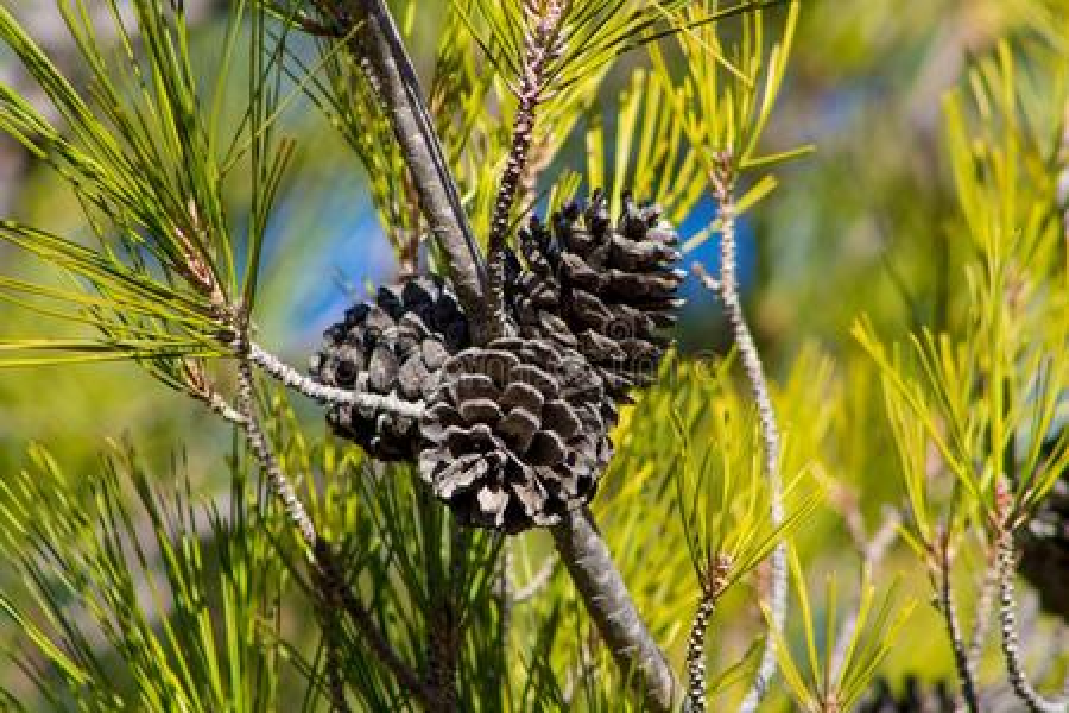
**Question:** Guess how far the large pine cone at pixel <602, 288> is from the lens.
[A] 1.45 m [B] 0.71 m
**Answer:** [B] 0.71 m

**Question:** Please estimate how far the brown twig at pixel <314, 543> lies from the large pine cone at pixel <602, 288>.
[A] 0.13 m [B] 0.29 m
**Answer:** [A] 0.13 m

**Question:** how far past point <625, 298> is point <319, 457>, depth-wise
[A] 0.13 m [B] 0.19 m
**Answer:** [A] 0.13 m

